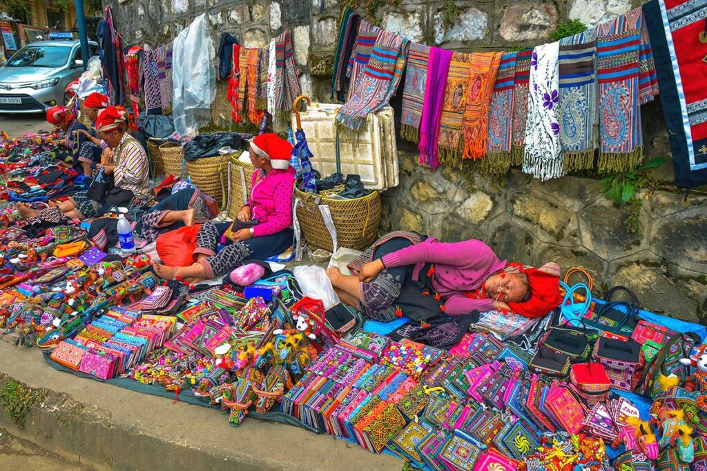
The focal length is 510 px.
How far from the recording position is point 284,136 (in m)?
5.86

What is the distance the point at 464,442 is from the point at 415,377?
0.55 m

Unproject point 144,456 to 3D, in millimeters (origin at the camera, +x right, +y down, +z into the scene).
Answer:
(-1095, 1162, 2699)

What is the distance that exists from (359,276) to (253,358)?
1.22 m

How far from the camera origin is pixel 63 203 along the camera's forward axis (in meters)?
5.61

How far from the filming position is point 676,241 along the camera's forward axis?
3.24 m

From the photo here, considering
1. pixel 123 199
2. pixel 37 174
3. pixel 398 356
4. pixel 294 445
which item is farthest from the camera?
pixel 37 174

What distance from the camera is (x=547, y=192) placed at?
12.1ft

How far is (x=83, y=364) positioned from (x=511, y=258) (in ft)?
10.1

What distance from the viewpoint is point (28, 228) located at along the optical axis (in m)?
5.22

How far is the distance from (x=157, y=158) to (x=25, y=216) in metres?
1.90

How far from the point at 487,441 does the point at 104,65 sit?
8755 mm

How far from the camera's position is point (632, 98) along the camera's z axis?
3.10m

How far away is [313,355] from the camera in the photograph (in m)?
3.17

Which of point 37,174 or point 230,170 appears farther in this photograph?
point 37,174

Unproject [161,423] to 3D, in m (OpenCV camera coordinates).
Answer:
(-1.03, 1.01, 2.78)

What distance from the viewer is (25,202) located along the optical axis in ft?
20.0

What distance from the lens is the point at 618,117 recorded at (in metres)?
3.16

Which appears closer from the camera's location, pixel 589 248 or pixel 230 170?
pixel 589 248

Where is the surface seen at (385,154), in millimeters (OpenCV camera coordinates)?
(273, -694, 4383)

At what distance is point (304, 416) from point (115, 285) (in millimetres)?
2110

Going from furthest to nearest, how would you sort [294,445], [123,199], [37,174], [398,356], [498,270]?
[37,174], [123,199], [498,270], [398,356], [294,445]

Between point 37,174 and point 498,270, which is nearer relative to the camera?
point 498,270
